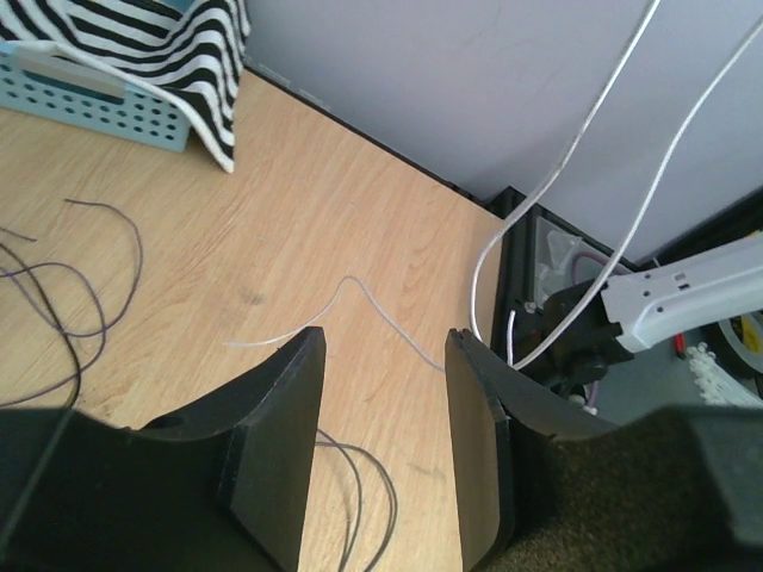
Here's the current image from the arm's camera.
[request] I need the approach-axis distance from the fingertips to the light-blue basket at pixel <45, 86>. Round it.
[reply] The along-axis distance from the fingertips to the light-blue basket at pixel <45, 86> works out to 32 cm.
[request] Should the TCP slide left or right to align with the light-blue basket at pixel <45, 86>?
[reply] Compared with the jaws, the light-blue basket at pixel <45, 86> is off to the left.
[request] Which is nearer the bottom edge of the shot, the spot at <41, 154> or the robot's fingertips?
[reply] The robot's fingertips are nearer the bottom of the shot than the spot at <41, 154>.
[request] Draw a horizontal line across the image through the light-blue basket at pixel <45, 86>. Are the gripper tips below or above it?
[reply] In the image, the gripper tips are below the light-blue basket at pixel <45, 86>.
